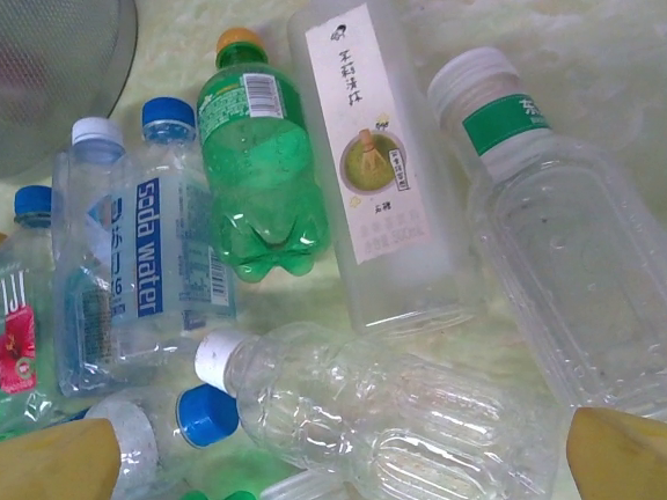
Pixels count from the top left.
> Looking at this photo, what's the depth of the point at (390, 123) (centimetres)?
roughly 19.6 centimetres
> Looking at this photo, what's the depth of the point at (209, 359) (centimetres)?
roughly 22.0 centimetres
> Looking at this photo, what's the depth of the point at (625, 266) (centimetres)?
roughly 15.1 centimetres
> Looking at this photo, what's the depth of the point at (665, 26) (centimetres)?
roughly 21.5 centimetres
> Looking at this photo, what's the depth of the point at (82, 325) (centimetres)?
roughly 25.1 centimetres
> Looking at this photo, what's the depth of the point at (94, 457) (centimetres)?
roughly 8.6 centimetres
